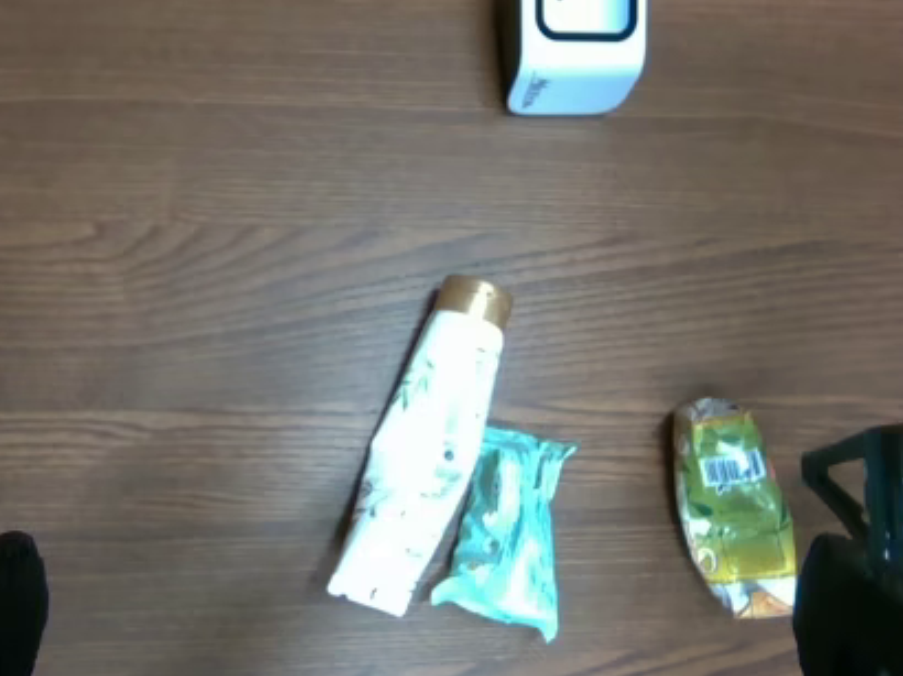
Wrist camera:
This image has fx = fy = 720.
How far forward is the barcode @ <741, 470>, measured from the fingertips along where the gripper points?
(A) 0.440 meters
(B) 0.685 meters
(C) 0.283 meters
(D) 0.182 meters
(C) 0.283 meters
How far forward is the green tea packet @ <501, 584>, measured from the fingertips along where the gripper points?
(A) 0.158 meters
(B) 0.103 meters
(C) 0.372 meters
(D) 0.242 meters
(D) 0.242 meters
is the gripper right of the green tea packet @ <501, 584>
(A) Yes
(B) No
(B) No
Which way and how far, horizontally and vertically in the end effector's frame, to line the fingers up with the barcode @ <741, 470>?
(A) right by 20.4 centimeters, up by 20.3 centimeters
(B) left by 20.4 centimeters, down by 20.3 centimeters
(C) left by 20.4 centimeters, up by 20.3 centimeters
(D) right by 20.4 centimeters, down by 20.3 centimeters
(D) right by 20.4 centimeters, down by 20.3 centimeters
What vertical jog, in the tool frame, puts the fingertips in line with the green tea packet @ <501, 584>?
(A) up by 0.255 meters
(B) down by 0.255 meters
(B) down by 0.255 meters
